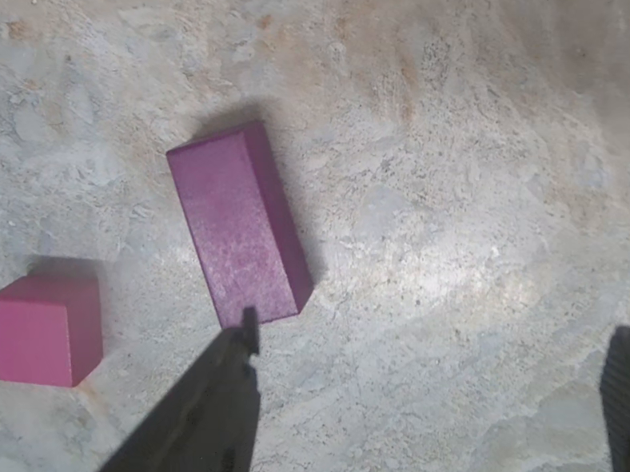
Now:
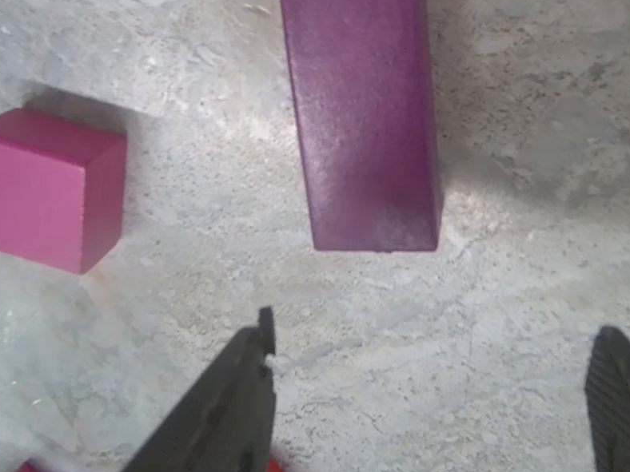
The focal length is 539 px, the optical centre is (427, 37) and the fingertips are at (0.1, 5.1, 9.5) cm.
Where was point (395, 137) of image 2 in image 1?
[259, 238]
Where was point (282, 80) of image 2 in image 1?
[184, 217]
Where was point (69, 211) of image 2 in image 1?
[60, 340]
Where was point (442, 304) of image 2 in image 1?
[331, 358]
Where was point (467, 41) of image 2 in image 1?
[300, 164]
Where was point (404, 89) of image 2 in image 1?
[258, 205]
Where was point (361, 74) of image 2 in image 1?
[227, 202]
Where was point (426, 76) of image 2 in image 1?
[277, 192]
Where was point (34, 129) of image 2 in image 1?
[34, 287]
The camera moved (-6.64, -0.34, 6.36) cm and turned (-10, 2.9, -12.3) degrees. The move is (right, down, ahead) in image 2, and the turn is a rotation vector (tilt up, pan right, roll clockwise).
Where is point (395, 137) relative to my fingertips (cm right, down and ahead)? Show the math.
In image 1: (259, 238)
Lens distortion: small
Without the rotation = (259, 238) rotated by (10, -2.9, 12.3) degrees = (208, 98)
Disparity in x = 208 - 395 = -187 px
Pixels from centre = 208 - 427 = -219 px
Depth = (focal length · move right - pixels from centre · move ahead) / disparity = (539 · (-6.64) - (-219) · 6.36) / (-187) = (-3578.96 - (-1392.84)) / (-187) = -2186.12 / (-187) = 11.7 cm
Right of the camera ≈ -0.7 cm
Down from the camera ≈ 2.0 cm
From the fingertips = (right, down, depth) - fingertips = (-0.7, 2.0, 11.7) - (0.1, 5.1, 9.5) = (-0.8, -3.1, 2.2) cm
Is that point where the fingertips would close? no
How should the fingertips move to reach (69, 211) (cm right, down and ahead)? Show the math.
In image 1: (60, 340)
Lens distortion: small
Without the rotation = (60, 340) rotated by (10, -2.9, 12.3) degrees = (0, 153)
Disparity in x = 0 - 69 = -69 px
Pixels from centre = 0 - 427 = -427 px
Depth = (focal length · move right - pixels from centre · move ahead) / disparity = (539 · (-6.64) - (-427) · 6.36) / (-69) = (-3578.96 - (-2715.72)) / (-69) = -863.24 / (-69) = 12.5 cm
Right of the camera ≈ -8.3 cm
Down from the camera ≈ 3.7 cm
From the fingertips = (right, down, depth) - fingertips = (-8.3, 3.7, 12.5) - (0.1, 5.1, 9.5) = (-8.4, -1.4, 3.0) cm
Is that point where the fingertips would close? no
